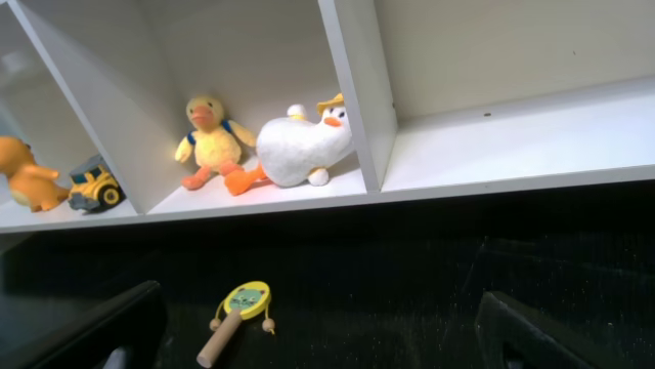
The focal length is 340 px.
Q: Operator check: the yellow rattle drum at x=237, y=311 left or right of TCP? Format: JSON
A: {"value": "left"}
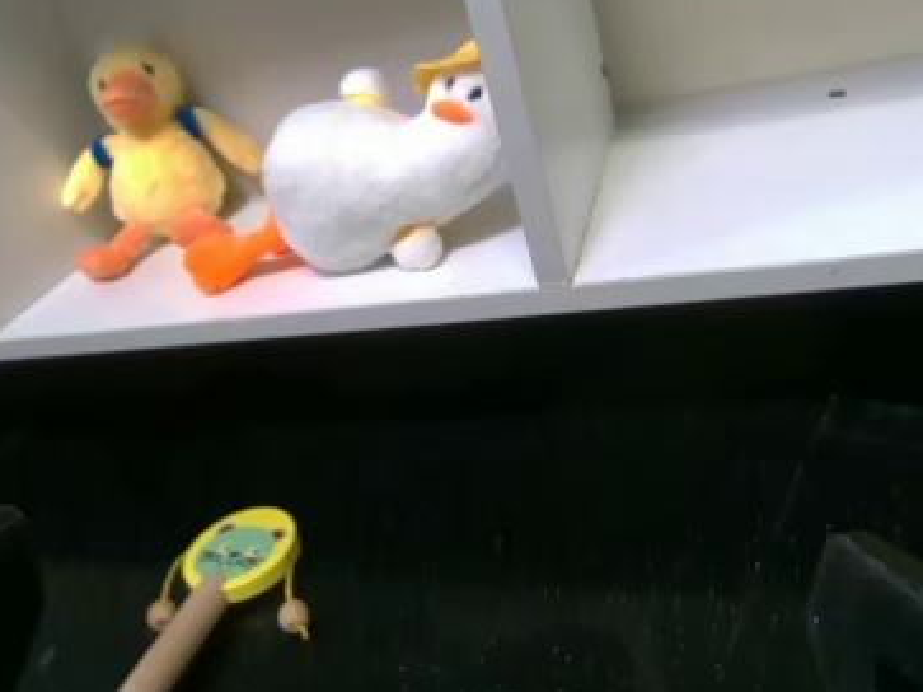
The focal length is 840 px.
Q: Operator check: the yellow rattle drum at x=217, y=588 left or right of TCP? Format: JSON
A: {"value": "left"}
